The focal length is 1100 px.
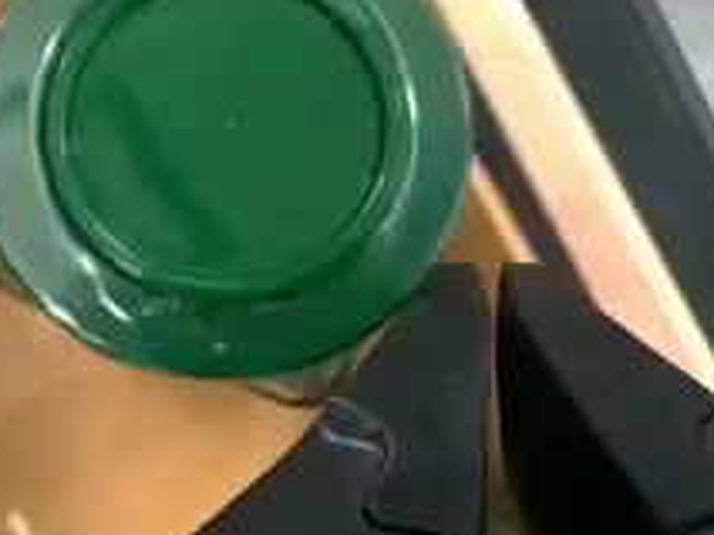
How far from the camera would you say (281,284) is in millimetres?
93

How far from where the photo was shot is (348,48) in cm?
9.6

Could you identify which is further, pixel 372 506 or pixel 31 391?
pixel 31 391

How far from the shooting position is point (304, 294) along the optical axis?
0.10m

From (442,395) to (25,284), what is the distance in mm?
39

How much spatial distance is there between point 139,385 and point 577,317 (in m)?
0.12

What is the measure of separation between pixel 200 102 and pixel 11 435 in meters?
0.12

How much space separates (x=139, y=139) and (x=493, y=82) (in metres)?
0.12

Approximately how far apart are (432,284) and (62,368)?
0.12m

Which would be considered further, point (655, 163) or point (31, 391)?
point (655, 163)

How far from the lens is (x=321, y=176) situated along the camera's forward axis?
0.10 meters

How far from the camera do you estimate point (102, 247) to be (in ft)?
0.30

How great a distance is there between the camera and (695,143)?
568 mm

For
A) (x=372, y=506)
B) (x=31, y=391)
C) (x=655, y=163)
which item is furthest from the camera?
(x=655, y=163)

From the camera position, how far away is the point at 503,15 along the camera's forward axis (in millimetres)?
212

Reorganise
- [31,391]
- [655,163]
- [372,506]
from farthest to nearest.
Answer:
[655,163] → [31,391] → [372,506]

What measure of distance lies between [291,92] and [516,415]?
34 millimetres

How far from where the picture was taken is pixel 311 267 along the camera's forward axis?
93mm

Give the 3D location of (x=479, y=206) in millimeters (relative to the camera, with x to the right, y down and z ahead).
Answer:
(20, -10, 175)

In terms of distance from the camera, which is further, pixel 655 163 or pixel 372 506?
pixel 655 163

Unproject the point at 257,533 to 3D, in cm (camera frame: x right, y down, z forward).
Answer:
(-0.5, 1.4, 6.1)

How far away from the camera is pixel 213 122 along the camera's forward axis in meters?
0.10

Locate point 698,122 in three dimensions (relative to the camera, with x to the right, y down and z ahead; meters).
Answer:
(0.182, -0.077, 0.572)
